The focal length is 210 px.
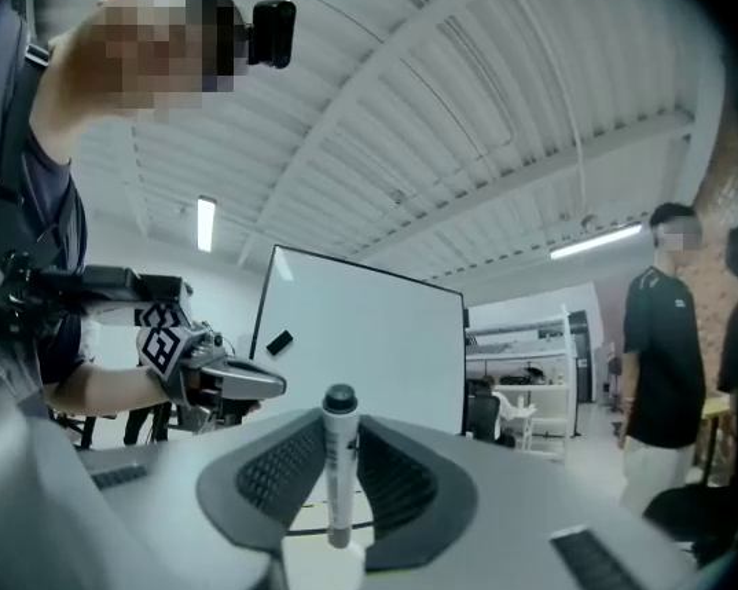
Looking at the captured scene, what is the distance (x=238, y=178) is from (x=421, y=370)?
2.528m

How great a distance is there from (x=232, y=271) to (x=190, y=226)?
1.179 meters

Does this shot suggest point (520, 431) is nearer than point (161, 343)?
No

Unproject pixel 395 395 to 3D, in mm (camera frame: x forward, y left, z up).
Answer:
(936, -134, -482)

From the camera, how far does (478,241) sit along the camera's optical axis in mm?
2776

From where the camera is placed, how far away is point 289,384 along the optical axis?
72.3 centimetres

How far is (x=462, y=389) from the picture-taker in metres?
1.120

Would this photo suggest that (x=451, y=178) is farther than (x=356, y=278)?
Yes

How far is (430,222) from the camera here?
2332 millimetres

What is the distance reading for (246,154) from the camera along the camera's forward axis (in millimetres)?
1609

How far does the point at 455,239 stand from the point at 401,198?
1078 mm

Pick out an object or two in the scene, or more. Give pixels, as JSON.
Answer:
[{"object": "dark cap", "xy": [341, 398]}]

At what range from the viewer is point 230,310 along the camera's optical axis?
3.270 metres

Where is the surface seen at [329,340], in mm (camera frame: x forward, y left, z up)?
(850, 168, -193)

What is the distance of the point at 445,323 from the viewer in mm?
1191

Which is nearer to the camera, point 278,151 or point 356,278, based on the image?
point 356,278

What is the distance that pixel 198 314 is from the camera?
2.827m

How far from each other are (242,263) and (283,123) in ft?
9.191
